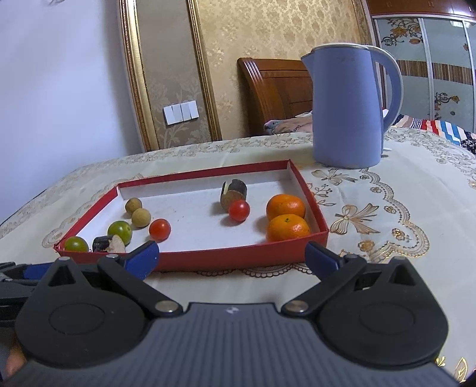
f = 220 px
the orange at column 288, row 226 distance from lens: 19.9 cm.
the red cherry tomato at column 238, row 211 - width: 2.4 cm.
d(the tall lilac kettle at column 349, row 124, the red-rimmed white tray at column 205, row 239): 31.0 cm.
